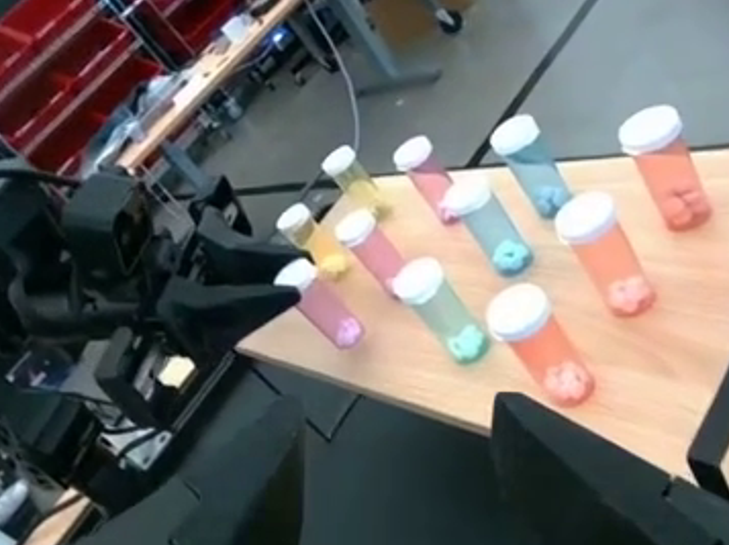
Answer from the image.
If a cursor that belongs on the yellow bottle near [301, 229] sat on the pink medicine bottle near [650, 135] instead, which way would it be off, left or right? right
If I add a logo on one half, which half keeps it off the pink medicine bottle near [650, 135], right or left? left
